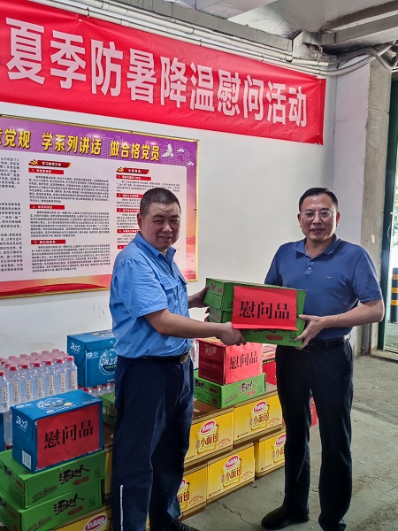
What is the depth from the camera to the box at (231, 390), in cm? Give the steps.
Edge pixels: (194, 388), (265, 391)
Actual span across the line of sight ≈ 43.7 cm
Apparent span = √((265 − 194)² + (391 − 388)²) = 71 px
Focal length ≈ 490 px
Depth = focal length × actual span ÷ apparent span = 490 × 43.7 ÷ 71 = 301.6 cm
